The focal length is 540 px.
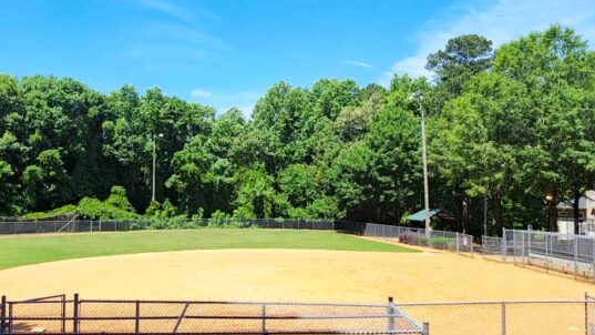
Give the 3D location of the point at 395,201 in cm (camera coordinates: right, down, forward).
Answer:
(1149, 413, 6550)

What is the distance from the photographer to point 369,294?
74.5ft

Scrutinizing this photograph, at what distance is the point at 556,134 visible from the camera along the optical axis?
134 feet

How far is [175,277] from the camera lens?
2578cm

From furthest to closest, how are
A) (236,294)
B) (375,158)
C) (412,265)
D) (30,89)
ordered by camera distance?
1. (30,89)
2. (375,158)
3. (412,265)
4. (236,294)

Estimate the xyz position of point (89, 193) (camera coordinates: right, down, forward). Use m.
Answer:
(-30.21, 3.81, 75.56)

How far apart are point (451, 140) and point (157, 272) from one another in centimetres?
3390

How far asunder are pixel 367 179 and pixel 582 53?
2520 centimetres

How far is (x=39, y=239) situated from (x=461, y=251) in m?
40.2

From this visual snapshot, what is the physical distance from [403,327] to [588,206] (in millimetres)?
79233

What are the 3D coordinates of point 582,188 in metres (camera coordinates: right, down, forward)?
(24.53, 1.86, 48.73)

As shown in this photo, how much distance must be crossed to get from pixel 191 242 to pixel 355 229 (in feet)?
81.6

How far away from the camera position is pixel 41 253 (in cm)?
3715

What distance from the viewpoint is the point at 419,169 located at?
6271 centimetres

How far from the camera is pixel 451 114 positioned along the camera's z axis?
201 ft

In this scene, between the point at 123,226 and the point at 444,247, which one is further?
the point at 123,226

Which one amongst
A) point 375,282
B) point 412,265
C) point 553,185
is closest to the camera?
point 375,282

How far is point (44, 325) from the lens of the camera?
599 inches

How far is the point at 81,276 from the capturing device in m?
25.7

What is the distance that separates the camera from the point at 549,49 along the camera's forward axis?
5312 cm

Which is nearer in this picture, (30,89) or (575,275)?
(575,275)

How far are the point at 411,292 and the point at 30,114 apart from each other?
64918mm

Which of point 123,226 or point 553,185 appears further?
point 123,226
